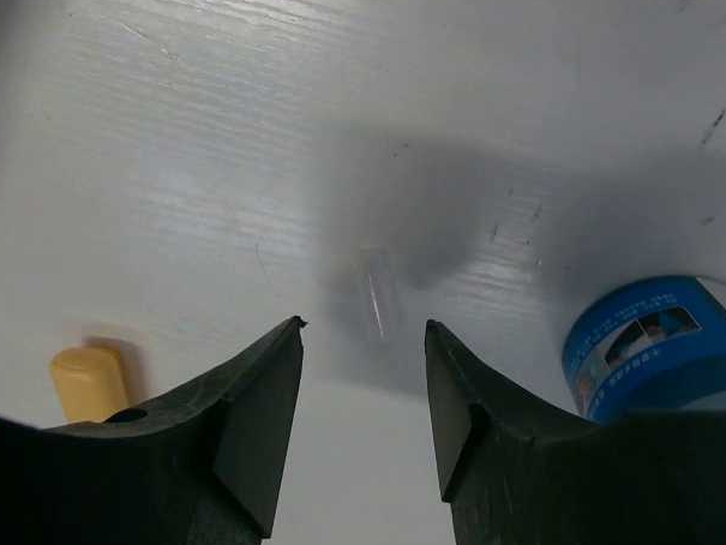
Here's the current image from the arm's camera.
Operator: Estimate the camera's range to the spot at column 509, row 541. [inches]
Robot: 2.4 inches
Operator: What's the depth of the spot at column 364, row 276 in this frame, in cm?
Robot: 16.0 centimetres
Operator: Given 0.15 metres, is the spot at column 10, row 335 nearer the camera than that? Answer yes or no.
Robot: no
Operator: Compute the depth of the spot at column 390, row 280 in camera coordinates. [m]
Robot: 0.160 metres
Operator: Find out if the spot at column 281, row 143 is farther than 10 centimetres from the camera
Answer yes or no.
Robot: yes
